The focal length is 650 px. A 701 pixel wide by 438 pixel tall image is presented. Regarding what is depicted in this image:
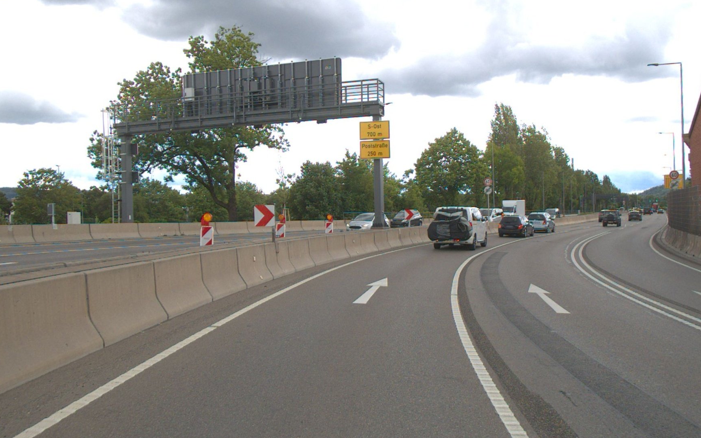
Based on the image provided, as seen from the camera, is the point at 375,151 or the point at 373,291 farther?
the point at 375,151

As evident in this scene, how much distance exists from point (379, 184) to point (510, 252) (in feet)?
137

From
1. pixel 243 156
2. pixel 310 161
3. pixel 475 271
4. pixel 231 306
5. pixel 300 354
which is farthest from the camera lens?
pixel 310 161

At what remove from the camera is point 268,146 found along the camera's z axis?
53601 mm

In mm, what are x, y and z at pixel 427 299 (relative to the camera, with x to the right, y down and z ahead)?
(1463, 1450, 12347)

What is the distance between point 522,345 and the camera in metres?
8.16

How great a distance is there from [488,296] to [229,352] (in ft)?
23.4

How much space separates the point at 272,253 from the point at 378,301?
4.55 m

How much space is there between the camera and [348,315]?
10358mm

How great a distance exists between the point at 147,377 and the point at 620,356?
519cm

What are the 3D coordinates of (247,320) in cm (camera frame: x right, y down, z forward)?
(-152, 142, 964)

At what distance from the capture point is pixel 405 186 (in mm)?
78631

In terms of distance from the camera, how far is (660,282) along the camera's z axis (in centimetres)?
1690

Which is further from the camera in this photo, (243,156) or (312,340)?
(243,156)

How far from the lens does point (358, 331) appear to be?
28.8 ft

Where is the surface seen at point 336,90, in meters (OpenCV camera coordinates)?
(-0.70, -5.98, 31.84)

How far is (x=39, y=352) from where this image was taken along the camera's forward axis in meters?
6.09

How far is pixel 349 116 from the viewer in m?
30.5

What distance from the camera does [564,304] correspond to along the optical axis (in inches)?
482

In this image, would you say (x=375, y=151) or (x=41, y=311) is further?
(x=375, y=151)

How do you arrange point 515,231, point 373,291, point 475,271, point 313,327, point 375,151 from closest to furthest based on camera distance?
point 313,327
point 373,291
point 475,271
point 375,151
point 515,231

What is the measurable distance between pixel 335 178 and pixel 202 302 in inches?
2148

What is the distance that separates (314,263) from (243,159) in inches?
1477
